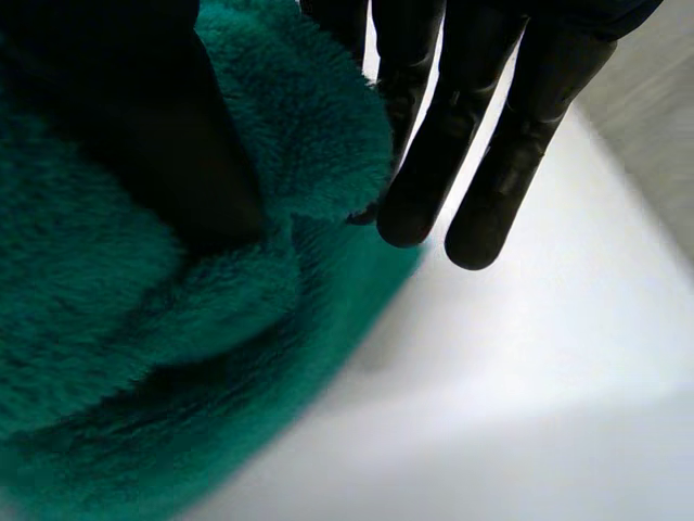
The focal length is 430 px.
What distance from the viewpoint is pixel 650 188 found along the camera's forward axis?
0.473 m

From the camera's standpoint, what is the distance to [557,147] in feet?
1.332

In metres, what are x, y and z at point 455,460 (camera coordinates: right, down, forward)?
(0.041, 0.073, 0.153)

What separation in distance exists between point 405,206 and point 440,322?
0.265ft

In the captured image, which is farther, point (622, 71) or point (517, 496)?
point (622, 71)

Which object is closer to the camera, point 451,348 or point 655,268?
point 451,348

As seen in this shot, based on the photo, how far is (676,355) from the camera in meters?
0.306

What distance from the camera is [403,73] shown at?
0.423 ft

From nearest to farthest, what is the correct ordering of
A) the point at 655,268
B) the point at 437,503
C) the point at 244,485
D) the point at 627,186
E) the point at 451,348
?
1. the point at 244,485
2. the point at 437,503
3. the point at 451,348
4. the point at 655,268
5. the point at 627,186

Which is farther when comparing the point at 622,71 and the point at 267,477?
the point at 622,71

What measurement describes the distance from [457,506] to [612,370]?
154 millimetres

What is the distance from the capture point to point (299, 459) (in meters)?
0.125

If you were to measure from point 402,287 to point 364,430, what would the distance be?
65 millimetres

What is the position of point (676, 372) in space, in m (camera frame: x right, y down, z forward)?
(0.229, 0.080, 0.290)

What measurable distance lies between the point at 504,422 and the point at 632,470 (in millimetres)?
87

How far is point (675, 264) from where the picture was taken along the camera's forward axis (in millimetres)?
431

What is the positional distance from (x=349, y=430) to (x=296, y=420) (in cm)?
1.9

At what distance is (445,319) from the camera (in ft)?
0.620

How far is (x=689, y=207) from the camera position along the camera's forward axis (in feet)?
1.456

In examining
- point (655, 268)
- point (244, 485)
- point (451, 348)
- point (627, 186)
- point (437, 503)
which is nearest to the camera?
point (244, 485)

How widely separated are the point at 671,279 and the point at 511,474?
0.343 m

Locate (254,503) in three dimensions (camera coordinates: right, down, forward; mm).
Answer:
(-24, 65, 113)

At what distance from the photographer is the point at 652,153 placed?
0.472 meters
